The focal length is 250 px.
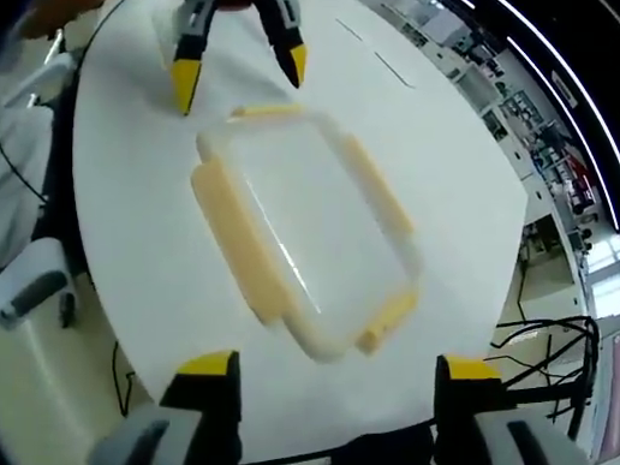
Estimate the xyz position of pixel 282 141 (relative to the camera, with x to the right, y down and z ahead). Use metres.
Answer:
(-0.025, -0.081, 0.214)

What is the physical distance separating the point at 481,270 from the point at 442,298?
0.121 metres

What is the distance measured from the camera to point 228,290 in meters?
0.146

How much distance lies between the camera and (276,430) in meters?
0.118

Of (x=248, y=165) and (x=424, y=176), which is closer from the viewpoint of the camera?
(x=248, y=165)

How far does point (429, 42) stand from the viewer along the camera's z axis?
5.903ft

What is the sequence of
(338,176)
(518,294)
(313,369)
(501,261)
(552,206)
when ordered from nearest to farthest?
(313,369) → (338,176) → (501,261) → (552,206) → (518,294)

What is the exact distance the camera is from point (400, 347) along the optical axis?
0.596ft

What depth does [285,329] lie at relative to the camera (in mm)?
150

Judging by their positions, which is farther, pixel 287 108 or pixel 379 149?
pixel 379 149

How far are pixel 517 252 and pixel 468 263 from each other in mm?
277

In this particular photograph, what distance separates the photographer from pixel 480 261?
0.301 m

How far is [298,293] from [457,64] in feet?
8.730

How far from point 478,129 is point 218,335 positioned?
37.00 inches

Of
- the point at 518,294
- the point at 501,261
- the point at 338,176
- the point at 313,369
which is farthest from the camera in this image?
the point at 518,294

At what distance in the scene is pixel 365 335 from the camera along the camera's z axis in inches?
6.78

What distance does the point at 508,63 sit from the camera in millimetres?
3439

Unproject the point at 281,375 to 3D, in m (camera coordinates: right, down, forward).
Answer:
(-0.019, 0.087, 0.136)

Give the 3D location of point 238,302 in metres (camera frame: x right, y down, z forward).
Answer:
(-0.044, 0.042, 0.145)

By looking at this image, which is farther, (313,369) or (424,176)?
(424,176)

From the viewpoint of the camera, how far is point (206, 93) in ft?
0.656

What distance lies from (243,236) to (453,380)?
0.447 ft

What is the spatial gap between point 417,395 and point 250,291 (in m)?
0.164
